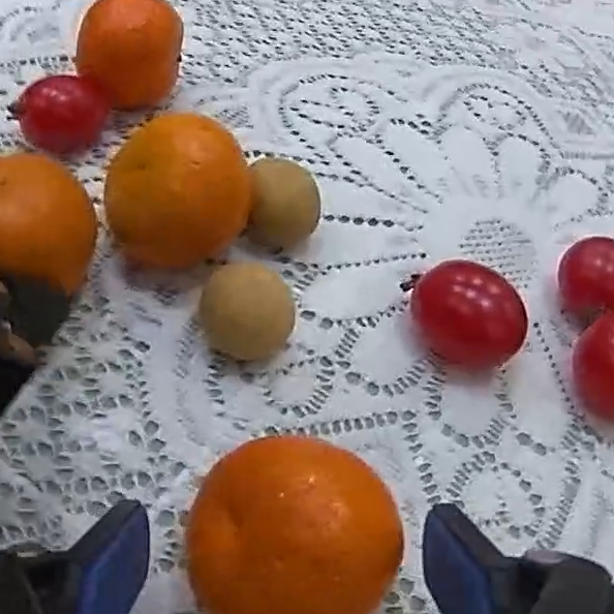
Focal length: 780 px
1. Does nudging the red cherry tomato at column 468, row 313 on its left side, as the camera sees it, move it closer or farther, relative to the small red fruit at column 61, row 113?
Farther
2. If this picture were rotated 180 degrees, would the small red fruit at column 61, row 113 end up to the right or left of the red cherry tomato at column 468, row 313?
Right
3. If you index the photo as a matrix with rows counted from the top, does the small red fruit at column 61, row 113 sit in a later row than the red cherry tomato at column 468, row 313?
No
